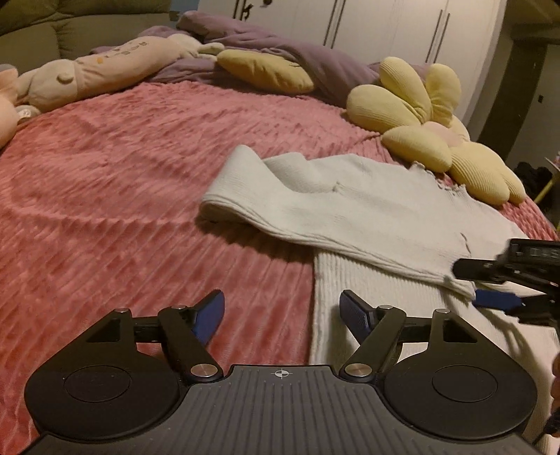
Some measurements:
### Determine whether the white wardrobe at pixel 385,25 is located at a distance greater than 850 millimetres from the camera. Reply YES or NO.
YES

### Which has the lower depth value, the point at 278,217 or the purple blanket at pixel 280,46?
the point at 278,217

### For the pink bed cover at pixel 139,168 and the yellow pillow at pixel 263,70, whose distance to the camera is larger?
the yellow pillow

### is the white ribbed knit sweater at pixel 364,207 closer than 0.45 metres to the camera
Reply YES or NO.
YES

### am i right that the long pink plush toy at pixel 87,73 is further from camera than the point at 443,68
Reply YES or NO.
NO

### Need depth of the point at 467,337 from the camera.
~6.9 centimetres

